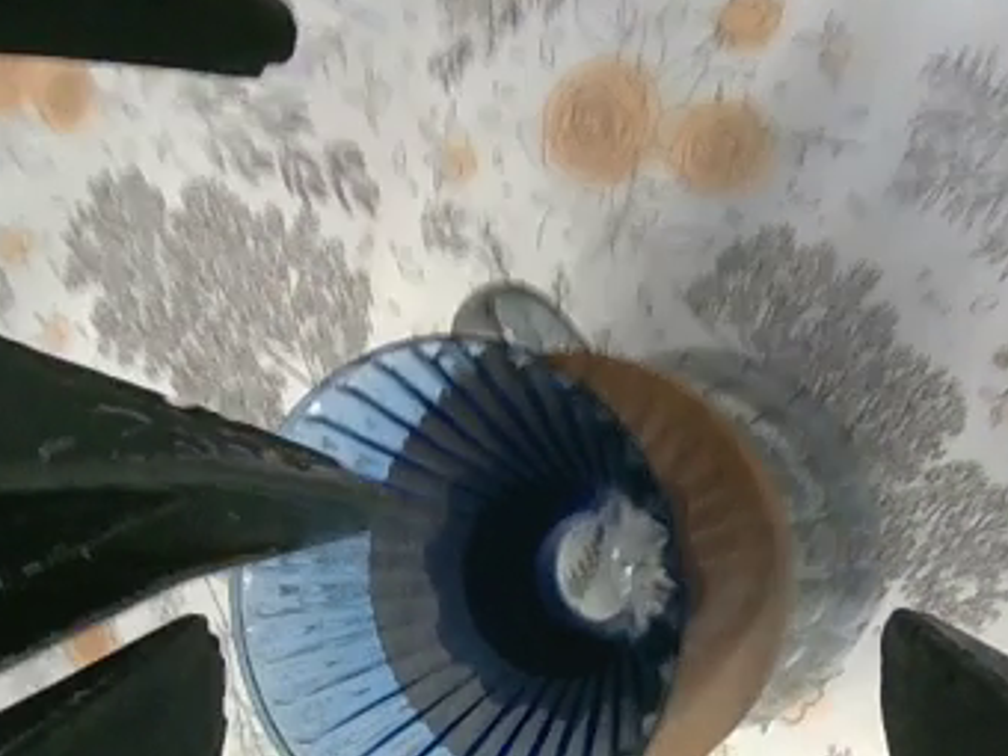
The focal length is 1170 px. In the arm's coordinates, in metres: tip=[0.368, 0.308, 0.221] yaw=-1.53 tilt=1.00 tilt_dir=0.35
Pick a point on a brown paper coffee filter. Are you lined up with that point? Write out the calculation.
Brown paper coffee filter: at (736, 544)
Going straight down, the gripper lands at: (755, 616)
Offset right in the image ≈ -0.003 m
Offset up in the image ≈ 0.015 m
Image right, in the arm's axes = (cos(yaw), sin(yaw)) = (cos(-1.53), sin(-1.53)) = (0.041, -0.999)
Image up, in the arm's axes = (-sin(yaw), cos(yaw)) = (0.999, 0.041)
Move = offset right × image right + offset up × image up = -0.003 × (0.041, -0.999) + 0.015 × (0.999, 0.041) = (0.015, 0.004) m
Target = tip + move = (0.368, 0.308) + (0.015, 0.004) = (0.383, 0.312) m
Distance to move = √(0.015² + 0.004²) = 0.016 m
Lined up (within 0.02 m)? 0.016 < 0.02, so yes
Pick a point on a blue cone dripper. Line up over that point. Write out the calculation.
Blue cone dripper: at (461, 668)
Going straight down, the gripper lands at: (755, 616)
Offset right in the image ≈ -0.065 m
Offset up in the image ≈ -0.011 m
Image right, in the arm's axes = (cos(yaw), sin(yaw)) = (cos(-1.53), sin(-1.53)) = (0.041, -0.999)
Image up, in the arm's axes = (-sin(yaw), cos(yaw)) = (0.999, 0.041)
Move = offset right × image right + offset up × image up = -0.065 × (0.041, -0.999) + (-0.011) × (0.999, 0.041) = (-0.014, 0.064) m
Target = tip + move = (0.368, 0.308) + (-0.014, 0.064) = (0.354, 0.372) m
Distance to move = √((-0.014)² + 0.064²) = 0.066 m
Already lined up (within 0.02 m)? 0.066 ≥ 0.02, so no
